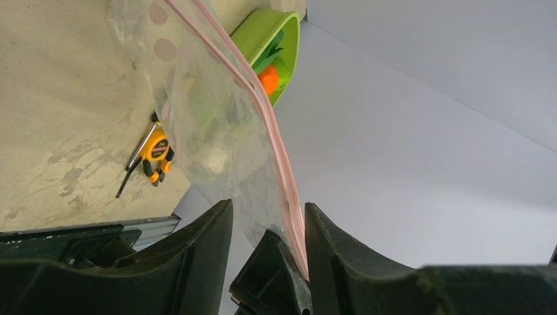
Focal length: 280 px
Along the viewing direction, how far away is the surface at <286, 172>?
16.6 centimeters
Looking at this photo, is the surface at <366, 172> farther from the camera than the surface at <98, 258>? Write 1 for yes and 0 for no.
1
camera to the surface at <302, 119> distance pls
86.5 centimeters
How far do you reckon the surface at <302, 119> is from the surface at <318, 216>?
76.4 centimeters
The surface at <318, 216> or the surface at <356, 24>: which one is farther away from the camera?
the surface at <356, 24>
